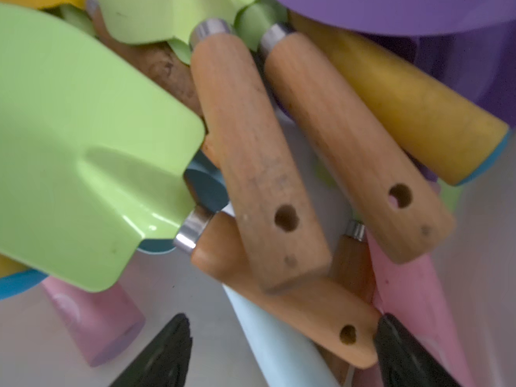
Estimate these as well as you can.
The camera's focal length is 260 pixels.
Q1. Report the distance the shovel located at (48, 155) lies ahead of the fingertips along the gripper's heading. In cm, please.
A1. Roughly 1.7cm.

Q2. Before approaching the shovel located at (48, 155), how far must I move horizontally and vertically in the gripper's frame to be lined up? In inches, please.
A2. 3.1in to the left and 2.2in up.

